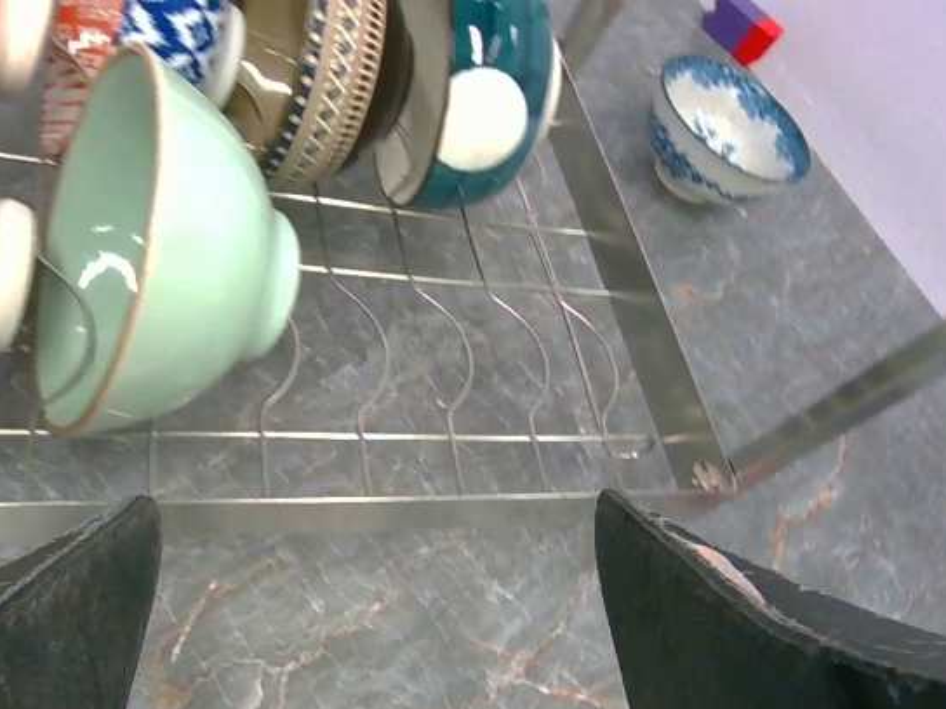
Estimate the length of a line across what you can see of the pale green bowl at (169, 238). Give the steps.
True size ≈ 9.6 cm
Opposite edges: (161, 413), (177, 75)
Size in the image = √((177 − 161)² + (413 − 75)²) = 338 px
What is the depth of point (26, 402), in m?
0.296
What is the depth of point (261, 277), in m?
0.229
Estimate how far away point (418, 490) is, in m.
0.338
